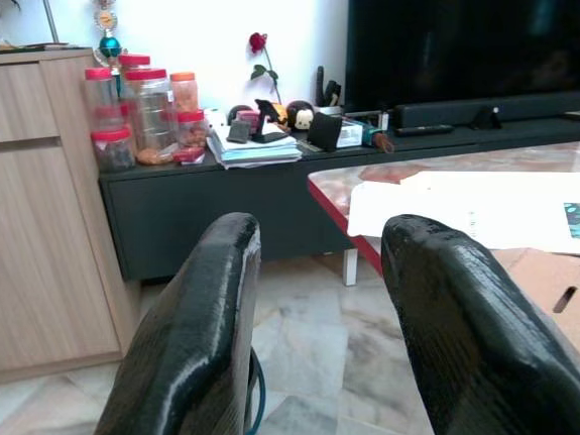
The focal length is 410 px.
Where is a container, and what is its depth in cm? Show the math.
Position in the image: (184, 81)
Edge pixels: (183, 73), (186, 111)
Size in pixels = √((186 - 183)² + (111 - 73)²) = 38 px
Actual size ≈ 10.8 cm
Depth = focal length · actual size / size in pixels = 410 · 10.8 / 38 = 116.5 cm
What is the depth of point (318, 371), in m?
1.118
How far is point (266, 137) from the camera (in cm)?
111.8
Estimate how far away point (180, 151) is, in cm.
115.2
